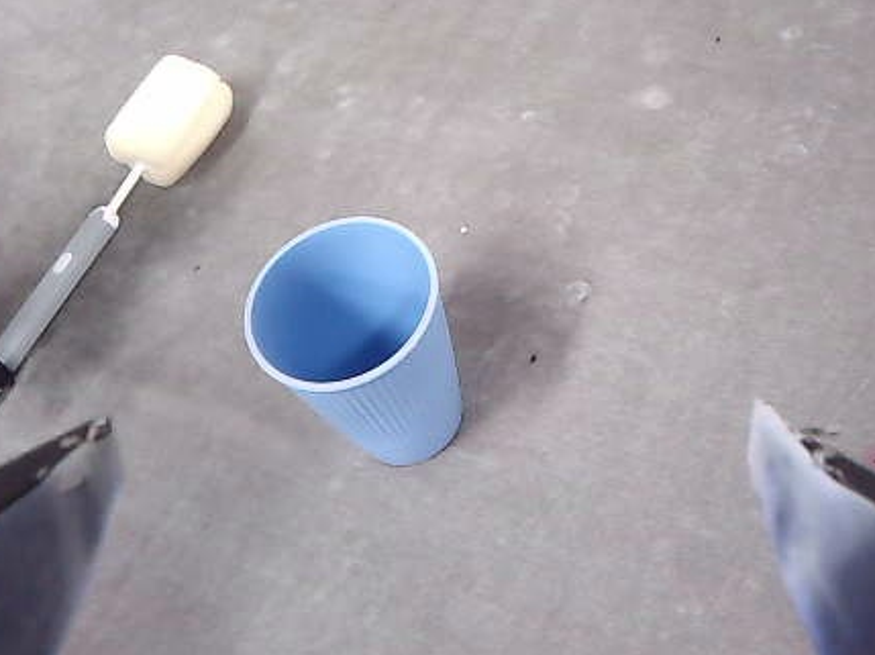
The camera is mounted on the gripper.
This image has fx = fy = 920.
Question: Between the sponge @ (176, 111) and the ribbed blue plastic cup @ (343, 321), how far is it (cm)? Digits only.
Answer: 21.3

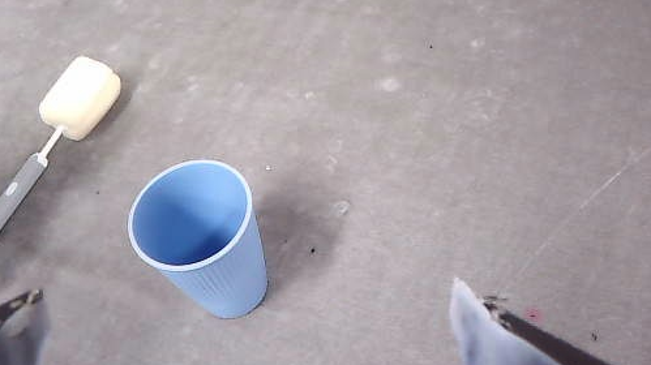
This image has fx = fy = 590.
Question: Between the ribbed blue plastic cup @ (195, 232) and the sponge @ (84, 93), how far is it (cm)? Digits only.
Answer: 21.4

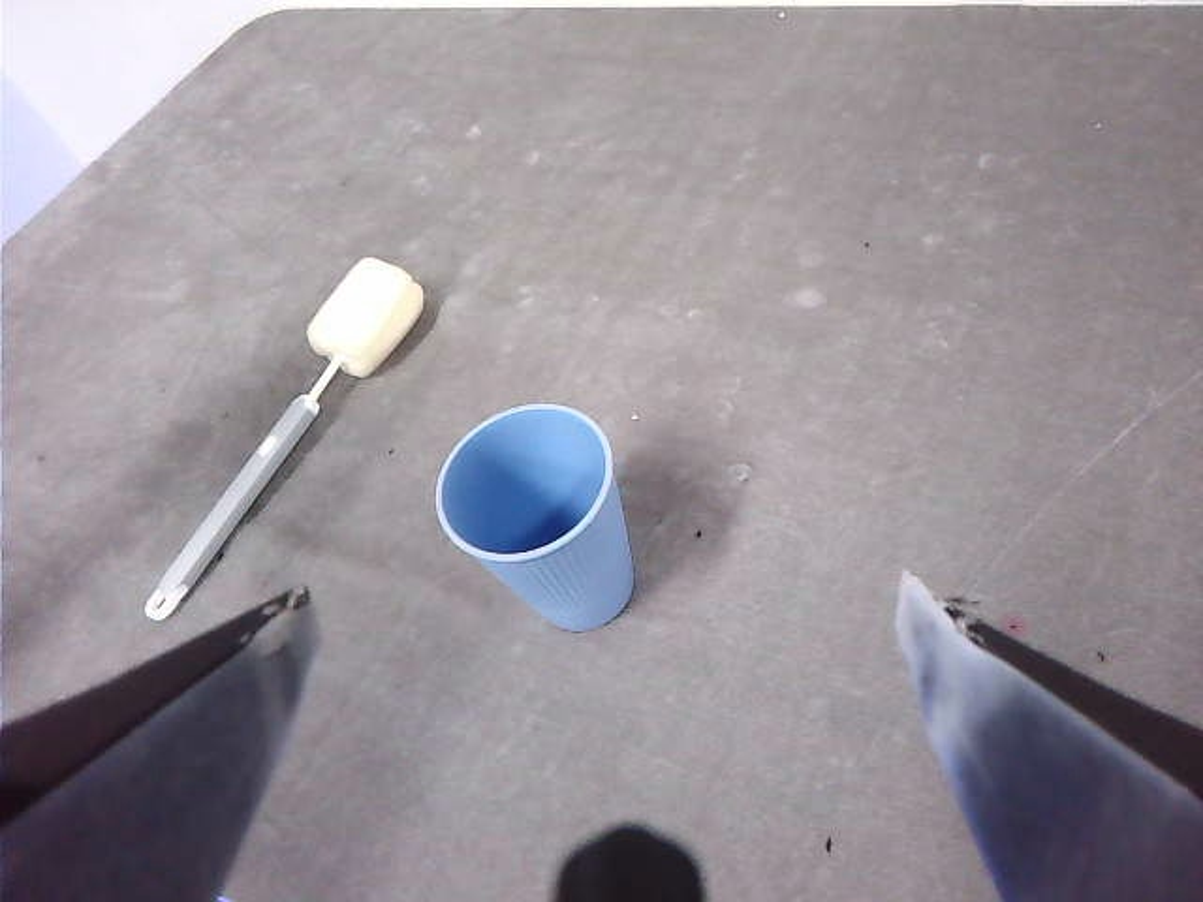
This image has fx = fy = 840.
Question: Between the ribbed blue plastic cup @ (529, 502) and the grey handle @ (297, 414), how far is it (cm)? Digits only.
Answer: 22.4

